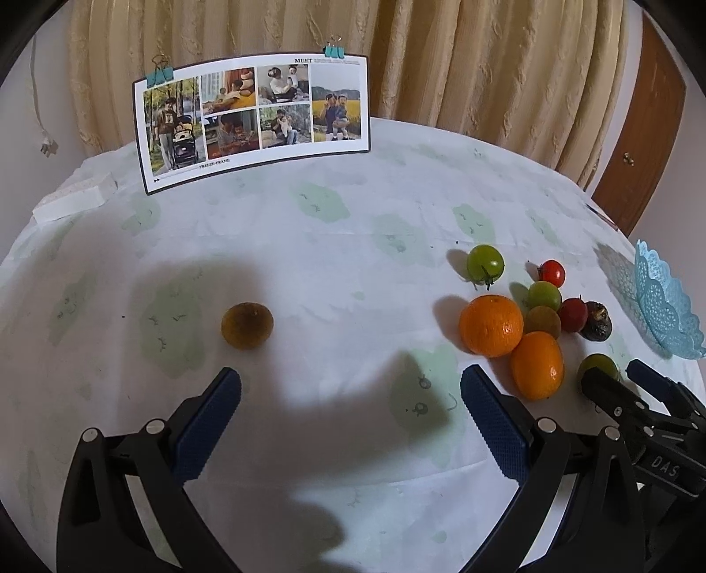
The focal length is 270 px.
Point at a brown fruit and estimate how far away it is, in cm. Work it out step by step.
Pixel: (248, 323)
Opposite edges: (247, 302), (247, 349)
Apparent span = 349 - 302 = 47 px
Physical span: about 2.4 cm
Depth = focal length * physical span / apparent span = 270 * 2.4 / 47 = 13.8 cm
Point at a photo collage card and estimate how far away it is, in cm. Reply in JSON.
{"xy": [231, 114], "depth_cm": 23.8}
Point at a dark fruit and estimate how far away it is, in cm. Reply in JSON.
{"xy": [574, 311], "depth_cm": 15.9}
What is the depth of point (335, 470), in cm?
10.4
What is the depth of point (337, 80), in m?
0.266
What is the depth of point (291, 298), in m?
0.165
